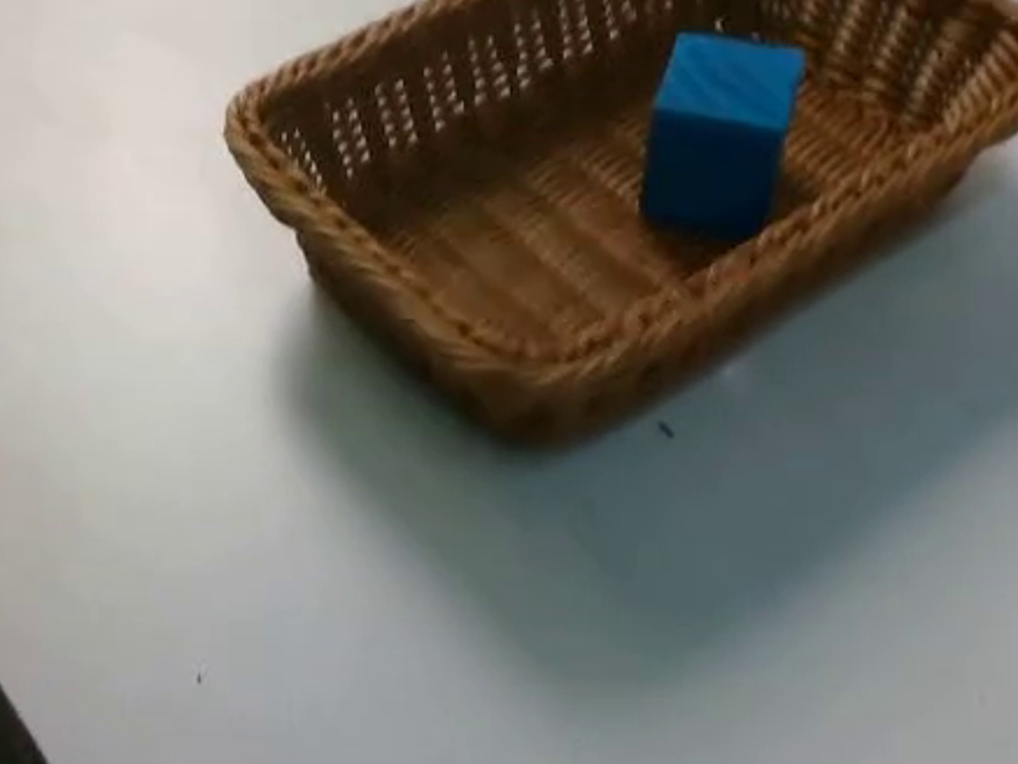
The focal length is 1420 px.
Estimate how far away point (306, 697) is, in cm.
45.5
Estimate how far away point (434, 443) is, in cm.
52.1
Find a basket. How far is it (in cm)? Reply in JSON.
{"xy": [448, 154], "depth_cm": 60.5}
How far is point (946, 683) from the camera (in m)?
0.45
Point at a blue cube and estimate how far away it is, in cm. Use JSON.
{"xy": [727, 96], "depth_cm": 54.3}
